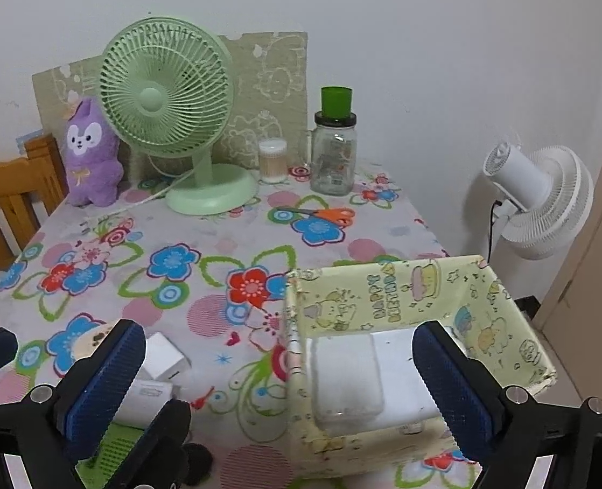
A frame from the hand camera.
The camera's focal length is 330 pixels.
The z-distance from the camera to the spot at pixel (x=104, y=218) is 520 mm.
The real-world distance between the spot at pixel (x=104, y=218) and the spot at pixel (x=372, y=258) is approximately 459 mm.
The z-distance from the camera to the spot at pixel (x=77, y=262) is 423 mm.
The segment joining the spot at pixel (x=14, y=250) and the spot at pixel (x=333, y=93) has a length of 927 mm.
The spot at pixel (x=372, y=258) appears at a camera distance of 444 mm.
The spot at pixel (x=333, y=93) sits 485 mm from the camera.
